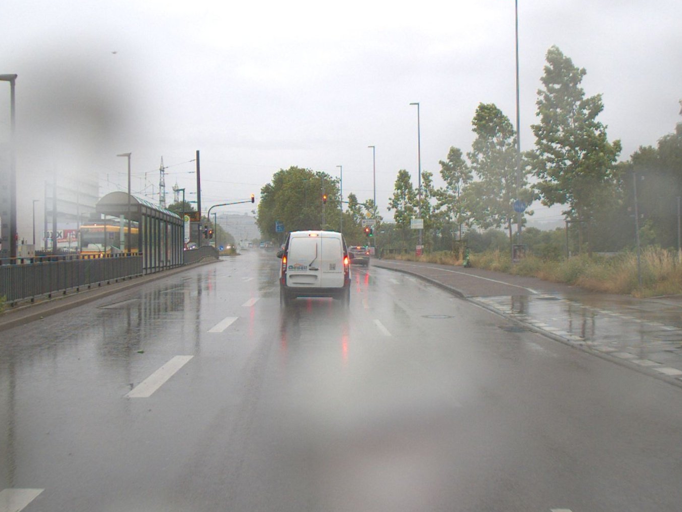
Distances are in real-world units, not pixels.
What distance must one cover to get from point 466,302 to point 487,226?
22870 mm

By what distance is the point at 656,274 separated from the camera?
23.6 meters

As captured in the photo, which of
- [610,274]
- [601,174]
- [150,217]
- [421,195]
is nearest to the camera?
[610,274]

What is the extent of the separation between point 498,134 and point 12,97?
31.2 m

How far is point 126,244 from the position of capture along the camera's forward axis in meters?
33.4

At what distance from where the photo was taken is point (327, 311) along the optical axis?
19290mm

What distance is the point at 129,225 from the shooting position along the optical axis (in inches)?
1229

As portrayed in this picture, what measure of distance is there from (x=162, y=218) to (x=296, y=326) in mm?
21354

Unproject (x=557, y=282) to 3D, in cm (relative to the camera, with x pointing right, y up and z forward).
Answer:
(725, -86, 2750)

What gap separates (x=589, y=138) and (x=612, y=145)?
895 millimetres

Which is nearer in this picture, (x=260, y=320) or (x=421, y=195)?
(x=260, y=320)

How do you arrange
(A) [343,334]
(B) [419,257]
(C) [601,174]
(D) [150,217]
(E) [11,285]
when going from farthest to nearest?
(B) [419,257] > (D) [150,217] > (C) [601,174] > (A) [343,334] > (E) [11,285]

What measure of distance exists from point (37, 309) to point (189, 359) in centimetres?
745

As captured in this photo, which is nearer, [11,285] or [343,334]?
[11,285]

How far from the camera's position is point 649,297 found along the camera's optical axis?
70.4 feet

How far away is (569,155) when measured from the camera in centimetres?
3071

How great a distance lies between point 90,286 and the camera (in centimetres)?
2335

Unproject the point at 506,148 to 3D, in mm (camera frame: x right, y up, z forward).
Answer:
(8932, 5510, 44096)

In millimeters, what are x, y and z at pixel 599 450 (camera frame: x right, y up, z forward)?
(1973, -1414, 6290)

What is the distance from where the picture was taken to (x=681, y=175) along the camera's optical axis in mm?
74204

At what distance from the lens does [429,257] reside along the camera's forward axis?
62677 mm

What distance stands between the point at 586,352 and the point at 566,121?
20.5m

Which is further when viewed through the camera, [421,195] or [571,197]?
[421,195]
